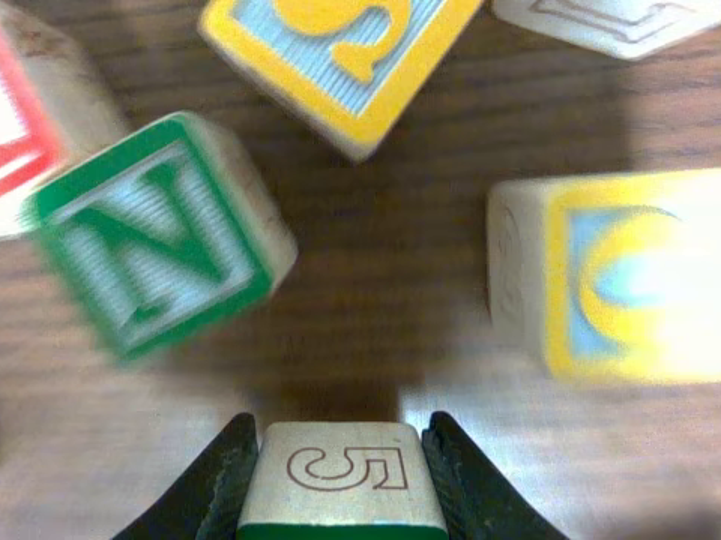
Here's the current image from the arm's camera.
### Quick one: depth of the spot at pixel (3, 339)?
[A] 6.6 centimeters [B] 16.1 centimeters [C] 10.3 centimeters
[C]

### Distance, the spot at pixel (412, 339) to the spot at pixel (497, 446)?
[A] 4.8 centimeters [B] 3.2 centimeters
[B]

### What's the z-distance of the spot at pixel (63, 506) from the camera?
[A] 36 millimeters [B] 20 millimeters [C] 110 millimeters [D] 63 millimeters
[C]

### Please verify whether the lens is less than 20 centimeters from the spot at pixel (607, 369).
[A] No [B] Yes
[B]

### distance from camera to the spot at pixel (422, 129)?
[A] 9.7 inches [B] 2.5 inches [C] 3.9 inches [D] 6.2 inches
[C]

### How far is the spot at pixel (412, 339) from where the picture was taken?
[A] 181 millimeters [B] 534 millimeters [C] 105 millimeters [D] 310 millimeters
[C]

